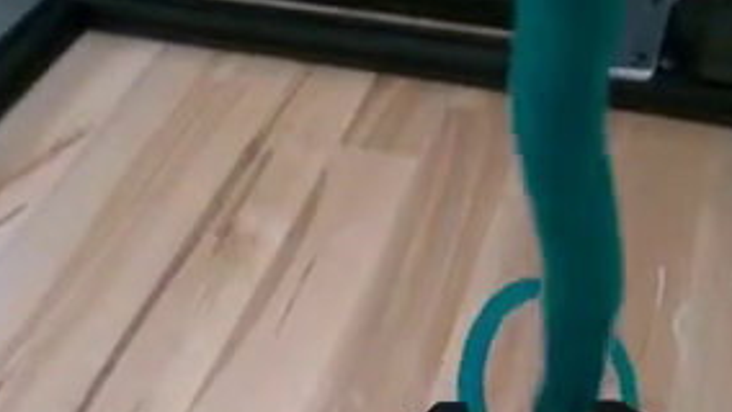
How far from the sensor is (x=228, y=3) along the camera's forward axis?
19.34 inches

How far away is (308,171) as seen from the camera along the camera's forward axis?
409 mm

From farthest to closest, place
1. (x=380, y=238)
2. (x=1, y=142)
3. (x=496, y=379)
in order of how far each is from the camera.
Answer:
(x=1, y=142) → (x=380, y=238) → (x=496, y=379)

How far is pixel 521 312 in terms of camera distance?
33.6 cm

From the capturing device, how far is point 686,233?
35.6 cm

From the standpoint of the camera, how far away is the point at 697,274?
0.34 m

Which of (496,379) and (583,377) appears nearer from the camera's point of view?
(583,377)

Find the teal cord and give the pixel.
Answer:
(568,163)

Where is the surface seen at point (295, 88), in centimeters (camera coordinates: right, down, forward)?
(-3.6, -6.1, 45.7)

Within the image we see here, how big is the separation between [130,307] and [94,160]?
103 millimetres

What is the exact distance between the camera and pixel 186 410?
0.32 metres

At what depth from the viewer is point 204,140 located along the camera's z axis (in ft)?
1.43

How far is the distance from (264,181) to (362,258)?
2.83 inches

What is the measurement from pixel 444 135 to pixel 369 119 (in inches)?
1.61

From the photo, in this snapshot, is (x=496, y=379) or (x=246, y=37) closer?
(x=496, y=379)

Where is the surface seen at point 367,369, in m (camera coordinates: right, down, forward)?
(0.001, 0.064, 0.324)

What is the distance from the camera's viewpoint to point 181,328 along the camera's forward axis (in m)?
0.35

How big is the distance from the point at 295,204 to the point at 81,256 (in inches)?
3.88
